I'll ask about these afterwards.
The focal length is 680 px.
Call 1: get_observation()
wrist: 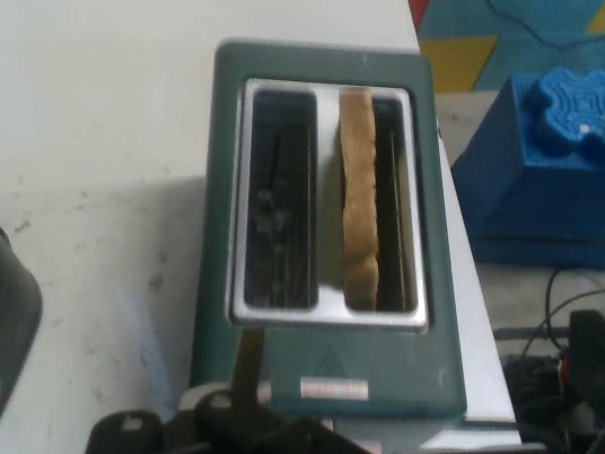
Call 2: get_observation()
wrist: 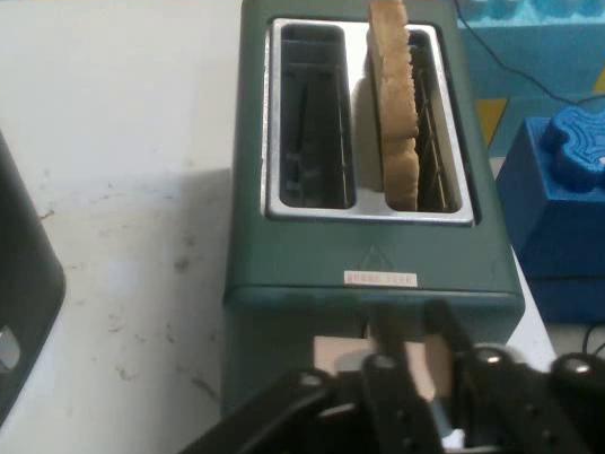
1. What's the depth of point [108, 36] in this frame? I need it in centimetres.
60.8 cm.
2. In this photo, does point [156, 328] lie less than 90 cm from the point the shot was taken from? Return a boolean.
true
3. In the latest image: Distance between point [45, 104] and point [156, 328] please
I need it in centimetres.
I'd say 22.9 cm.
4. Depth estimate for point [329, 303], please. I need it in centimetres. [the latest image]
Somewhere near 27.9 cm.
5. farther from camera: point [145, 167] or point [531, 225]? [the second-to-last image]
Farther: point [531, 225]
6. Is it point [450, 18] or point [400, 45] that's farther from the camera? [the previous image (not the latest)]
Probably point [450, 18].
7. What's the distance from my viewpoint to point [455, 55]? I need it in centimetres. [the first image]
About 121.5 cm from the camera.
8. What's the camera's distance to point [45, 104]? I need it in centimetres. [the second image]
Approximately 55.1 cm.
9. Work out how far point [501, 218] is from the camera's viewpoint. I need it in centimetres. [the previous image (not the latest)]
Point [501, 218] sits about 100.8 cm away.
